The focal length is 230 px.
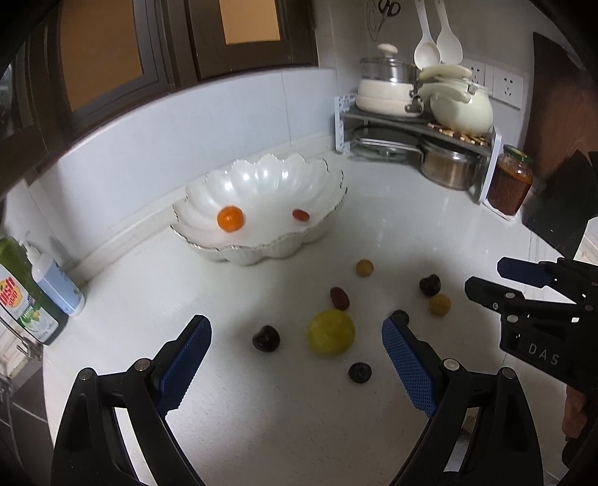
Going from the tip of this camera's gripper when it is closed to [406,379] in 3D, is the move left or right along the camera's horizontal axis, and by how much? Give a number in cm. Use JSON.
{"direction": "right", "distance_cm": 4.6}

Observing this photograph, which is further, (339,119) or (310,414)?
(339,119)

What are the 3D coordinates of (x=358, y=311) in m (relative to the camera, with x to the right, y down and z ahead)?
(0.073, 0.068, 0.257)

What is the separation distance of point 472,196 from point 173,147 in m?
0.660

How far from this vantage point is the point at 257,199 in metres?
0.444

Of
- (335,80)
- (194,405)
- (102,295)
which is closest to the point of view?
(194,405)

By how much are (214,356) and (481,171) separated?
643 mm

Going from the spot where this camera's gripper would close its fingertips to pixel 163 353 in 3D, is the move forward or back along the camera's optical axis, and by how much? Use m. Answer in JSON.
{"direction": "back", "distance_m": 0.057}

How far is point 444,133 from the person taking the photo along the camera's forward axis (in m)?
0.354

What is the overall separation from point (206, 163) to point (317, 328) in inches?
15.91

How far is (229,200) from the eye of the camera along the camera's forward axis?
1.434 ft

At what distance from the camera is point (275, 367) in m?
0.220

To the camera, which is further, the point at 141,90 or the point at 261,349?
the point at 141,90

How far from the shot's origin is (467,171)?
0.389 metres

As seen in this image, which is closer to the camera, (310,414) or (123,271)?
(310,414)

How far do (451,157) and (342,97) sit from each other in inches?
11.77

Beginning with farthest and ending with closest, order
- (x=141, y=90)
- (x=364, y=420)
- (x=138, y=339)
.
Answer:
(x=141, y=90) > (x=138, y=339) > (x=364, y=420)

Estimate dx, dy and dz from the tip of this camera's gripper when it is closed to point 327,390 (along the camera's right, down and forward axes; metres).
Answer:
(0.031, 0.100, 0.066)

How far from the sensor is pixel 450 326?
0.724 ft

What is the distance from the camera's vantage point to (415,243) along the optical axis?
0.324 meters

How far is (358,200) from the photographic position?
1.373 ft

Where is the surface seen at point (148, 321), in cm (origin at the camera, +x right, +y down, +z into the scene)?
(-21.2, 9.7, 27.0)

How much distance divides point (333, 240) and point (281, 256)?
0.090 metres

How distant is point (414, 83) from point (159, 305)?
0.665 meters

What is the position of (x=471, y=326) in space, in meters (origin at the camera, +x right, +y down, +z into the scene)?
(0.217, 0.090, 0.213)

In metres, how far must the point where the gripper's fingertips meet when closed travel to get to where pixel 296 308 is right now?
0.142

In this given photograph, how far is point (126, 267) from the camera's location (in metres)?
0.357
